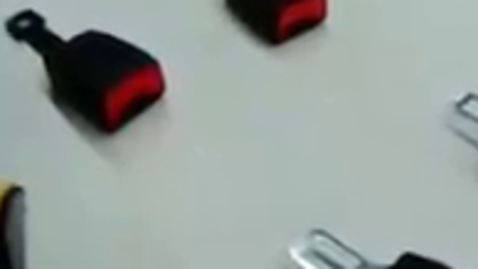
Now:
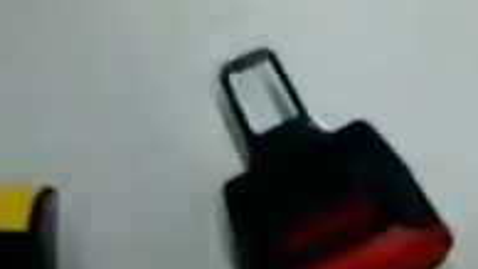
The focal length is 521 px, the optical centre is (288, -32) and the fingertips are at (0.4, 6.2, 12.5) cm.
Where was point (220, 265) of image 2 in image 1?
out of view
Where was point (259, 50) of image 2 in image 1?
[312, 231]
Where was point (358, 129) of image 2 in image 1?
[408, 257]
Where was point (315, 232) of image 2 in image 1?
out of view
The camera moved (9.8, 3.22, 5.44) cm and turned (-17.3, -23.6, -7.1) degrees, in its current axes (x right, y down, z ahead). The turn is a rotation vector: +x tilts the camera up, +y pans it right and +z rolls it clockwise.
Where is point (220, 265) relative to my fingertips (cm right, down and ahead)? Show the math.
Match in image 1: out of view, so can't triangulate
Depth by eye ≈ 13.3 cm
Right of the camera ≈ -2.0 cm
Down from the camera ≈ 8.6 cm
Offset = (right, down, depth) - fingertips = (-2.0, 8.6, 13.3) - (0.4, 6.2, 12.5) = (-2.4, 2.4, 0.8) cm
If I closed now, would that point be between the fingertips? no
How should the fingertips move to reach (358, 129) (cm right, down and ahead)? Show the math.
Match in image 1: (408, 257)
Lens distortion: large, but it has little effect on this depth
Without the rotation = (408, 257) rotated by (17.3, 23.6, 7.1) degrees = (608, 133)
Shift in x = 608 - 358 = 250 px
Pixels from centre = 608 - 288 = 320 px
Depth = (focal length × move right - pixels from centre × move ahead) / shift = (521 × 9.8 - 320 × 5.44) / 250 = (5105.8 - 1740.8) / 250 = 3365 / 250 = 13.5 cm
Right of the camera ≈ 1.9 cm
Down from the camera ≈ 4.4 cm
Offset = (right, down, depth) - fingertips = (1.9, 4.4, 13.5) - (0.4, 6.2, 12.5) = (1.5, -1.8, 1.0) cm
If I closed now, would that point be between the fingertips? no
